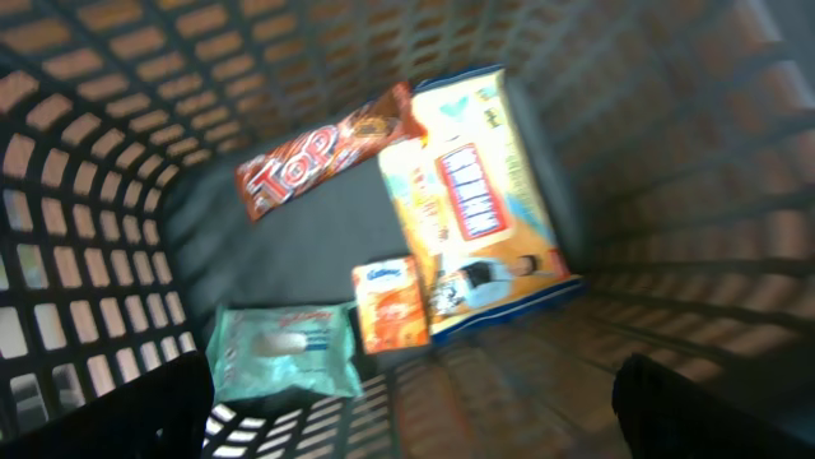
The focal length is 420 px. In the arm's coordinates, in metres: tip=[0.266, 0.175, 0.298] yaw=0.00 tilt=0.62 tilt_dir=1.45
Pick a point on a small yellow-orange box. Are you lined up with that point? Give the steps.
Small yellow-orange box: pixel (386, 279)
Spot straight below the gripper: (382, 320)
Offset right in the image ~ 0.004 m
Offset up in the image ~ 0.033 m
Image right, in the arm's axes = (cos(yaw), sin(yaw)) = (cos(0.00), sin(0.00)) = (1.000, 0.000)
Image up, in the arm's axes = (-sin(yaw), cos(yaw)) = (0.000, 1.000)
Move = offset right * image right + offset up * image up = 0.004 * (1.000, 0.000) + 0.033 * (0.000, 1.000) = (0.004, 0.033) m
Goal = tip + move = (0.266, 0.175) + (0.004, 0.033) = (0.270, 0.208) m
Distance to move = sqrt(0.004**2 + 0.033**2) = 0.033 m
Lined up (within 0.02 m)? 0.033 >= 0.02, so no
